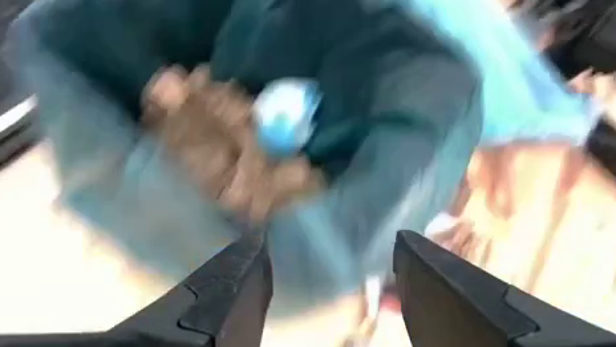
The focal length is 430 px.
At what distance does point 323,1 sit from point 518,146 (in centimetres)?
41.5

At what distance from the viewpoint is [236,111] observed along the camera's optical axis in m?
0.307

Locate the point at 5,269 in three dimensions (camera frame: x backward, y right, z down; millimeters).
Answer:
(-346, -250, 79)

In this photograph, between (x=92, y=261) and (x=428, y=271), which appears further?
(x=92, y=261)

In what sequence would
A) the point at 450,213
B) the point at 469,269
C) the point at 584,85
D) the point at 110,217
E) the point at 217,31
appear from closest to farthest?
the point at 469,269 < the point at 110,217 < the point at 217,31 < the point at 450,213 < the point at 584,85

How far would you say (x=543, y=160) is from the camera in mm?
599

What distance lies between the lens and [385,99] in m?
0.281

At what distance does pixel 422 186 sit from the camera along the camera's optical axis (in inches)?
8.62

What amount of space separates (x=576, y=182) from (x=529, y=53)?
195 mm

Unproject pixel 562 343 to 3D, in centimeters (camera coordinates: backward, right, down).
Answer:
(-5.6, 3.3, 2.2)

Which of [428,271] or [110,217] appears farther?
[110,217]

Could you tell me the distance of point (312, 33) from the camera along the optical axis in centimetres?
30.5

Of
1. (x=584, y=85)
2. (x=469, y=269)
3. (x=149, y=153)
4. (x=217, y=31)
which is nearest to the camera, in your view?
(x=469, y=269)

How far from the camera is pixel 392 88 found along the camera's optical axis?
0.929 feet

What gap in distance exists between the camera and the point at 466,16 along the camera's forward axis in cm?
57.4

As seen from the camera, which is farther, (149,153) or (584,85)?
(584,85)

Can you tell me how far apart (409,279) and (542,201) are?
553 millimetres

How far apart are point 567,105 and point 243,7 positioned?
17.08 inches

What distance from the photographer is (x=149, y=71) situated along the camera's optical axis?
10.80 inches

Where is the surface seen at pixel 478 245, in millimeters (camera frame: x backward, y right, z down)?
(-509, 200, 84)

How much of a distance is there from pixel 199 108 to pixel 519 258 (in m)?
0.428

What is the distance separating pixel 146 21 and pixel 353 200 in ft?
0.527

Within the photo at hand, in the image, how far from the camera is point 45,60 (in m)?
0.186
